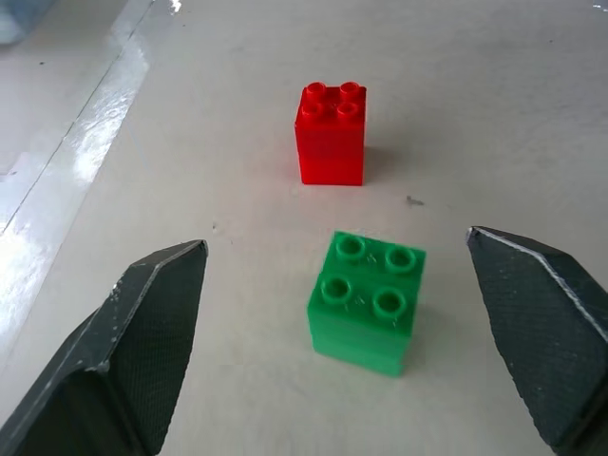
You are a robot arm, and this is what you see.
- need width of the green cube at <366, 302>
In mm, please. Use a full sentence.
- To grasp the green cube at <366, 302>, the gripper must open about 31 mm.
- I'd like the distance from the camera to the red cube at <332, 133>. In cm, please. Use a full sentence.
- Measured from the camera, the red cube at <332, 133> is 17 cm away.
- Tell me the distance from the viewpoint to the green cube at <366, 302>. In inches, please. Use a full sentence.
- From the lens, the green cube at <366, 302> is about 4 in away.
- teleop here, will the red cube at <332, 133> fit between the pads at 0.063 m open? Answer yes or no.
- yes
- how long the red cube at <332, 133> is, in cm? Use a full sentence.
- The object referred to as the red cube at <332, 133> is roughly 5 cm long.
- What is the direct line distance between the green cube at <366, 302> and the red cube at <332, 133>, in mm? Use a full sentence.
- The vector from the green cube at <366, 302> to the red cube at <332, 133> has a length of 83 mm.
